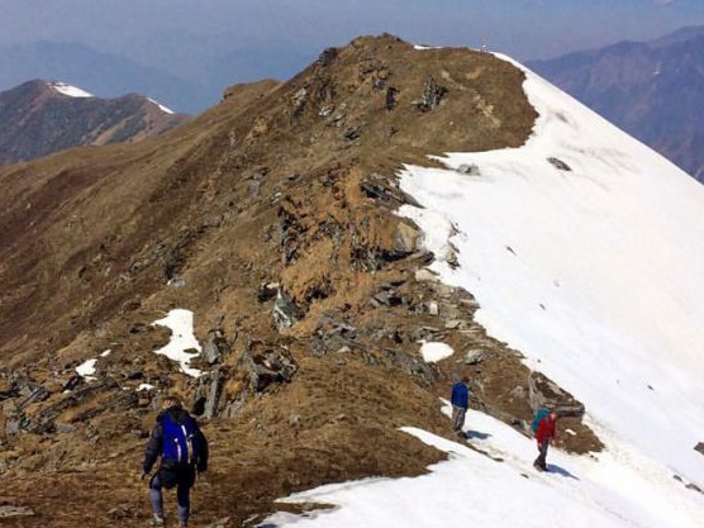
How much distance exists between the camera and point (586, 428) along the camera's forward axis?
2586 cm

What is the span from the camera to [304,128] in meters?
68.6

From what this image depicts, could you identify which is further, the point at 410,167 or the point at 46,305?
the point at 46,305

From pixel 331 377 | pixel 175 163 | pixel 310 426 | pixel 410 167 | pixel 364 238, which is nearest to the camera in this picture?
pixel 310 426

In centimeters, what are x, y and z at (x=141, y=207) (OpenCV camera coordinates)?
(-2207, -597, 7119)

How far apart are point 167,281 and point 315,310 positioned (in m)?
16.7

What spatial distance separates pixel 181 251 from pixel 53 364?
1640 centimetres

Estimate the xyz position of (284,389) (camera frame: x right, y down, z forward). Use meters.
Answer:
(-2.10, 3.87, 21.23)

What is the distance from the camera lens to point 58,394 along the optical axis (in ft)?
96.4

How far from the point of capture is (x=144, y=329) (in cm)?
3802

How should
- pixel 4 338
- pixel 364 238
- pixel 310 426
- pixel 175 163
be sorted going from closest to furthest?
pixel 310 426 → pixel 364 238 → pixel 4 338 → pixel 175 163

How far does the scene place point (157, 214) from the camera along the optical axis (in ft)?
223

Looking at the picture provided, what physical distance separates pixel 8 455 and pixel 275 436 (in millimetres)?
11151

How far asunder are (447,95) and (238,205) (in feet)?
73.9

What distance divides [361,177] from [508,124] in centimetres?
2474

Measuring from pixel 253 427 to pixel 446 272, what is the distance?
1744 cm

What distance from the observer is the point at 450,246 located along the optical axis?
36507mm

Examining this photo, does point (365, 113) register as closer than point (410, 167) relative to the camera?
No

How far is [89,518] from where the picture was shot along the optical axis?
11.5 m

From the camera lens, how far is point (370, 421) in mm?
19186

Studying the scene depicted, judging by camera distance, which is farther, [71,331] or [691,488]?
[71,331]

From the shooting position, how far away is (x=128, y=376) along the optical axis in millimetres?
30553

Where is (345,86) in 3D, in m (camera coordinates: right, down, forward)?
(-0.74, -18.57, 71.77)
